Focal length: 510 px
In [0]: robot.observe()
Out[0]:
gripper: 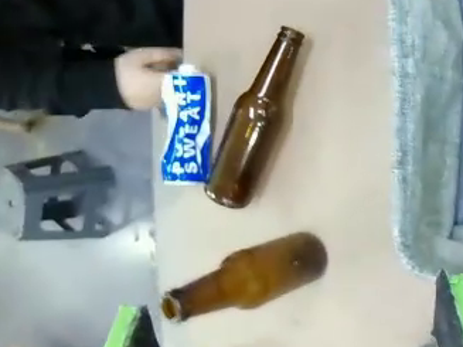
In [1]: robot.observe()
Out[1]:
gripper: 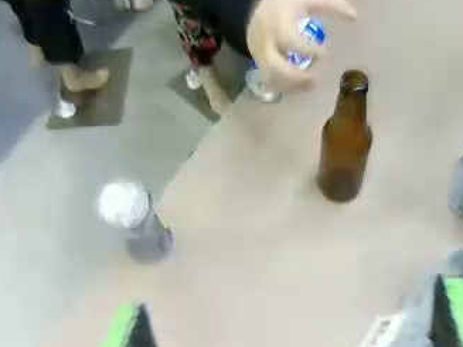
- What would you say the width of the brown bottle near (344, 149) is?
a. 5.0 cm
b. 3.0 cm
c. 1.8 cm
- a.
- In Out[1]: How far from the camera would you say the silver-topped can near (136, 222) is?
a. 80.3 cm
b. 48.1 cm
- b.
